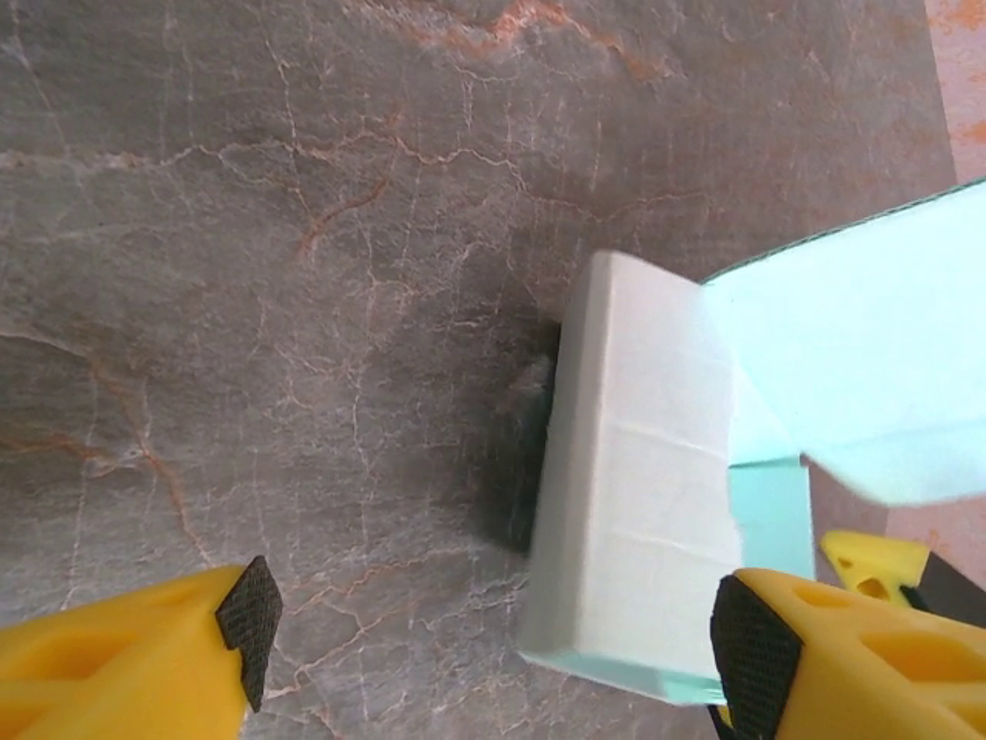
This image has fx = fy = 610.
**Question:** The gripper needs to line up with the paper box located at (734, 393); what side-to-side move does that take? Reply in plain English.
**Answer:** Maybe 6.6 cm right.

**Question:** The paper box located at (734, 393): how far in front of the fingers, along the direction the hand points? Reply in plain English.
**Answer:** 7.8 cm from the fingertips.

